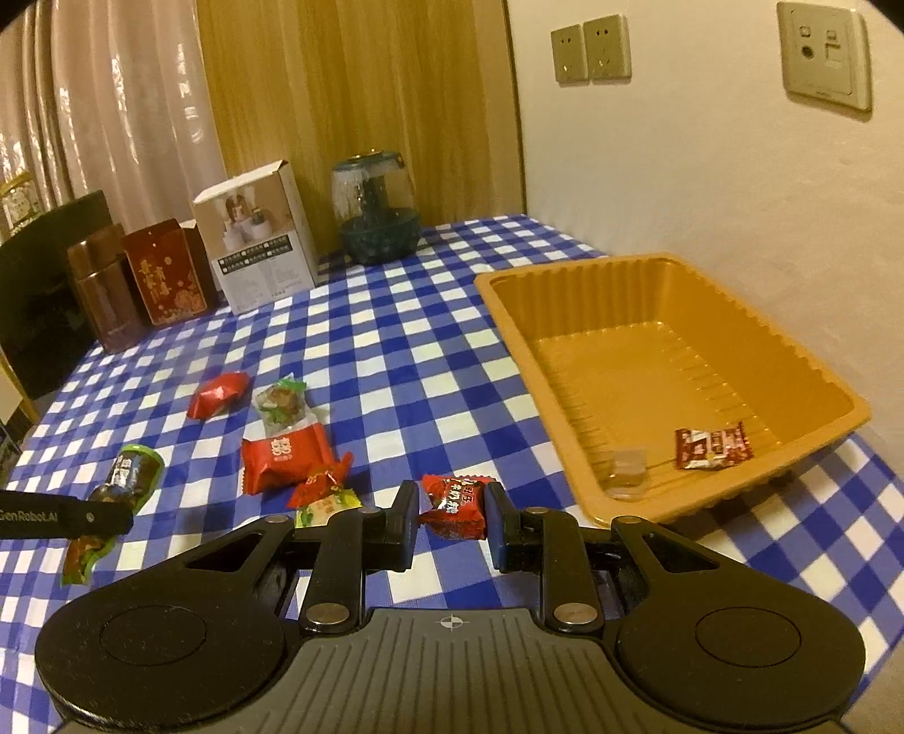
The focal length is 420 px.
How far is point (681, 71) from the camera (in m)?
0.29
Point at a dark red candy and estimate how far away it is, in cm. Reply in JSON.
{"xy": [713, 448], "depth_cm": 23.7}
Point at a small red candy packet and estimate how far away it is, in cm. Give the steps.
Position in the image: (455, 503)
Edge pixels: (456, 539), (458, 476)
Size in pixels = sqrt((458 - 456)**2 + (539 - 476)**2) = 63 px
Real size ~ 2.1 cm
Depth = focal length * real size / size in pixels = 420 * 2.1 / 63 = 14.0 cm
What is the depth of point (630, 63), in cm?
34.4
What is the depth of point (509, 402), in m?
0.33
